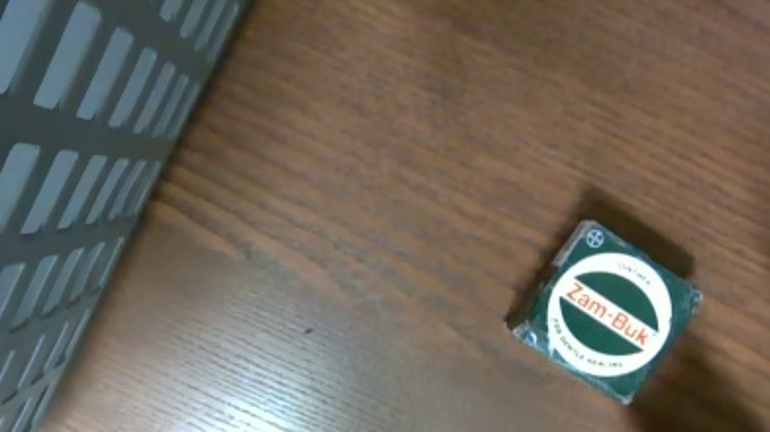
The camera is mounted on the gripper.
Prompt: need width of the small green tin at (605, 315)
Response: 6 centimeters

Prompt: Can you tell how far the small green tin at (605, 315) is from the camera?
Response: 29 centimeters

